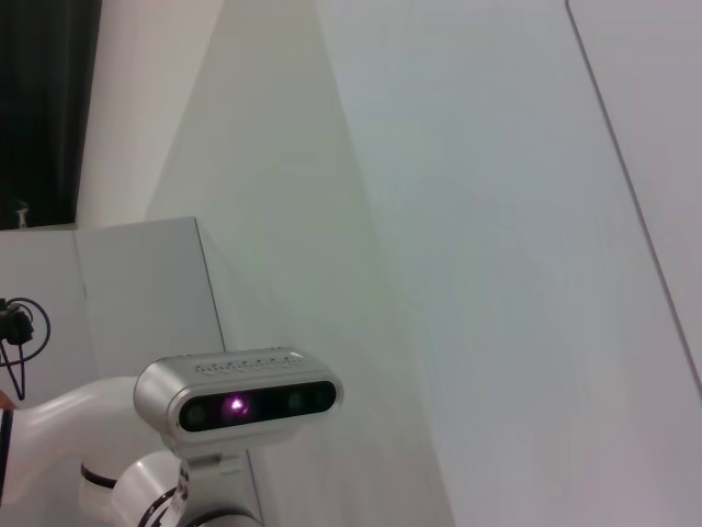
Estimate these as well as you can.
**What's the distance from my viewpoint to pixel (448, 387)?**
90.1 cm.

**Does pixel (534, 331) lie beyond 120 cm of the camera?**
No.

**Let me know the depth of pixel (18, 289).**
182.8 cm.

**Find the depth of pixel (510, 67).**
70.9 cm.

